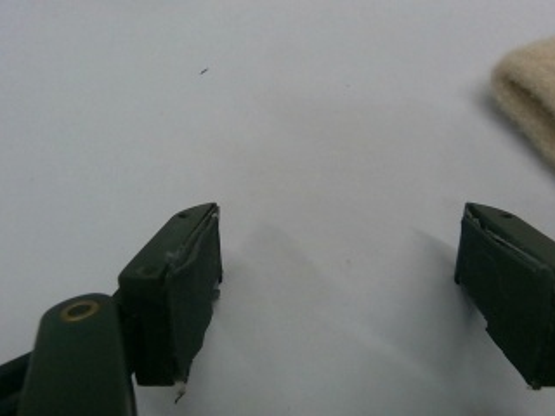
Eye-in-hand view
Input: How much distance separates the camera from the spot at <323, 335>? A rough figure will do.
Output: Maybe 10 cm.
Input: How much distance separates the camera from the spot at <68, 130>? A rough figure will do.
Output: Maybe 14 cm.
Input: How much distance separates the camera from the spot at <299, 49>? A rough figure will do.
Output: Maybe 15 cm.
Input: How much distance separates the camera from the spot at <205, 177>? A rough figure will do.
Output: Maybe 12 cm.
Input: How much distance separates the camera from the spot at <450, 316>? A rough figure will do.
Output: Maybe 10 cm.
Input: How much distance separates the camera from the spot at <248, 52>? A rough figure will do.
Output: Maybe 15 cm.
